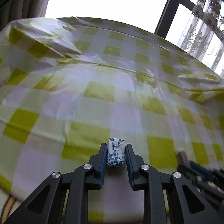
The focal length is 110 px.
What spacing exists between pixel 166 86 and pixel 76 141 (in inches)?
11.70

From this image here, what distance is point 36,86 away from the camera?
0.175 metres

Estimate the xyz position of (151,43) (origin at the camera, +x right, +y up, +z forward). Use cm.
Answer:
(17.5, 32.1, 39.1)

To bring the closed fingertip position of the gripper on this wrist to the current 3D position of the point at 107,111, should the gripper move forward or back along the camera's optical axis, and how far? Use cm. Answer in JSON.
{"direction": "forward", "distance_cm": 4.4}

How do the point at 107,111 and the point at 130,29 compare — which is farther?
the point at 130,29

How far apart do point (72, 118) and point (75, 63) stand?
0.196 metres

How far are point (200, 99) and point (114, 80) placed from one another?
1.025ft

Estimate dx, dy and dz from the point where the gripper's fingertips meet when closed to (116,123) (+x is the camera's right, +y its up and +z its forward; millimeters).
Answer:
(2, 26, 31)

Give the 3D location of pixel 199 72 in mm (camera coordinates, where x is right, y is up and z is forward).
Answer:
(389, 187, 333)

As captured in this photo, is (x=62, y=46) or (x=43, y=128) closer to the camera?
(x=43, y=128)

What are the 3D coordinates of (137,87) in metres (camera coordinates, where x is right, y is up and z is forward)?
(0.063, 0.061, 0.250)

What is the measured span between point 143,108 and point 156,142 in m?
0.072

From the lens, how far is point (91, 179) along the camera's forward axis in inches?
2.53

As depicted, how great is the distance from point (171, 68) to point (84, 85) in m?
0.357

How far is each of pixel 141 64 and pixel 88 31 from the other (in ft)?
0.877

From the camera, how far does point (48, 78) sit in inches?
7.83

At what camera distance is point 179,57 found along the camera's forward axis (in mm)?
397

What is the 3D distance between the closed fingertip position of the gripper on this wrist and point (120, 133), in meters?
0.025

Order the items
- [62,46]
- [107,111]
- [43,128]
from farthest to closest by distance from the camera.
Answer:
[62,46] → [107,111] → [43,128]

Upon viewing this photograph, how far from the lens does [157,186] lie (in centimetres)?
5.0

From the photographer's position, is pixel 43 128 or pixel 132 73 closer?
pixel 43 128

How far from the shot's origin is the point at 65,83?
0.199m

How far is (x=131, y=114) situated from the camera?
18.0 centimetres

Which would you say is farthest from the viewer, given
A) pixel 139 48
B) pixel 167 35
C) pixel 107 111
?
pixel 167 35

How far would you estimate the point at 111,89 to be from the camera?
21.6cm

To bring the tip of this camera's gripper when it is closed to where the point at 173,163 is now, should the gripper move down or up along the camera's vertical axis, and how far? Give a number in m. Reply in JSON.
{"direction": "down", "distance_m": 0.034}

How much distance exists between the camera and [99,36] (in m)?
0.347
